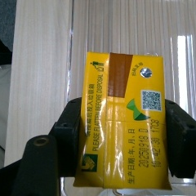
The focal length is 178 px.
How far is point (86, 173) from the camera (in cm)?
7.0
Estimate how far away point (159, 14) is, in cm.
21.6
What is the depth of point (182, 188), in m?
0.181
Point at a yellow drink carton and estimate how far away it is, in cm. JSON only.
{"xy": [122, 82], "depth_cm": 8.0}
